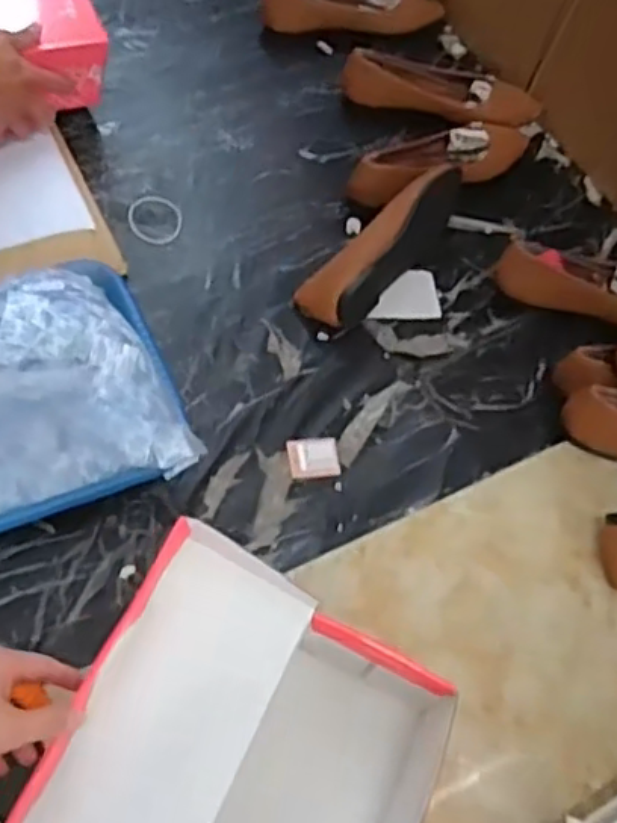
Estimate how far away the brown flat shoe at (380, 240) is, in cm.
91.3
